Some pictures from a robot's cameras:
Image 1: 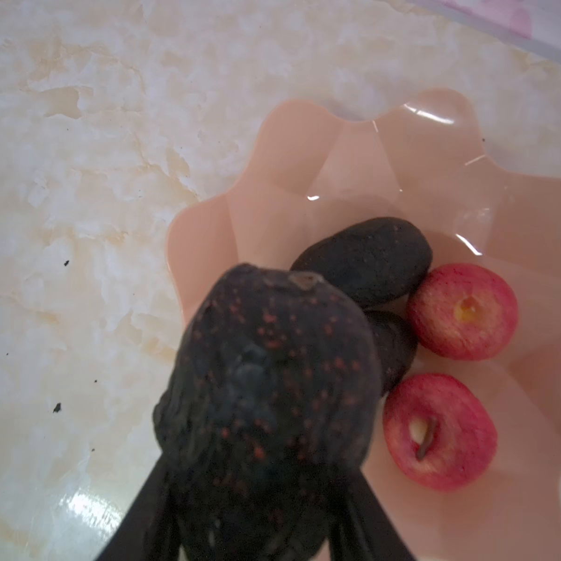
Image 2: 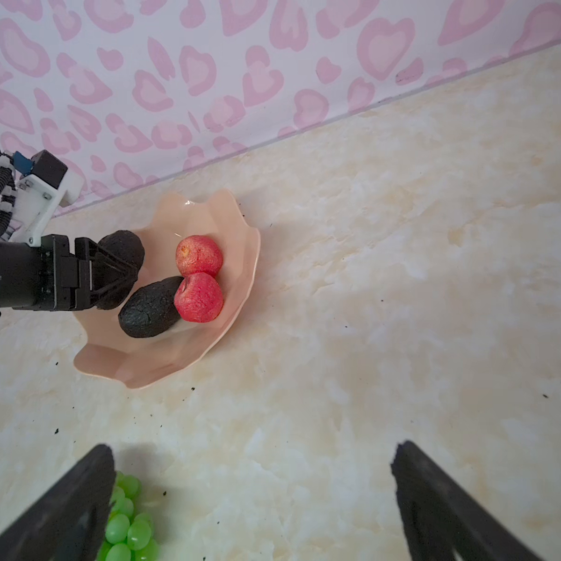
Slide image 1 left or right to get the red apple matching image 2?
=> left
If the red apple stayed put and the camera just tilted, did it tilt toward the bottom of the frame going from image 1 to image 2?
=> yes
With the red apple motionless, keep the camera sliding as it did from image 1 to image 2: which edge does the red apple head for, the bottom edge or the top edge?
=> the top edge
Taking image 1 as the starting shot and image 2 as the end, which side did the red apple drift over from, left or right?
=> right
